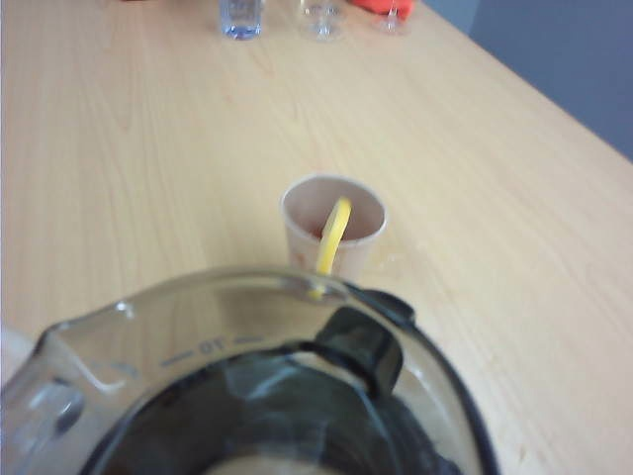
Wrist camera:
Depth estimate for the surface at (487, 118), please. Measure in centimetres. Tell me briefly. Looking through the camera, the surface at (487, 118) is about 60.4 cm away.
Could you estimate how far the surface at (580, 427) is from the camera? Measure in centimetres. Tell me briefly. The distance between the lens and the surface at (580, 427) is 32.0 cm.
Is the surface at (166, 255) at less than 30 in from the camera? Yes.
